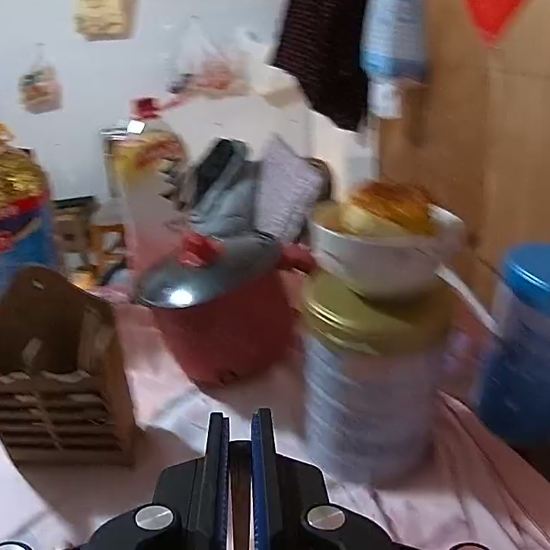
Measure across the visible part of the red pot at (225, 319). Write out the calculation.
Real size ≈ 17.3 cm
Edges: (195, 380), (238, 236)
Size in the image = √((238 - 195)² + (380 - 236)²) = 150 px
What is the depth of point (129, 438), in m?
0.445
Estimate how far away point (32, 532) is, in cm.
37.2
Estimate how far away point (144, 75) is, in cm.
228.7
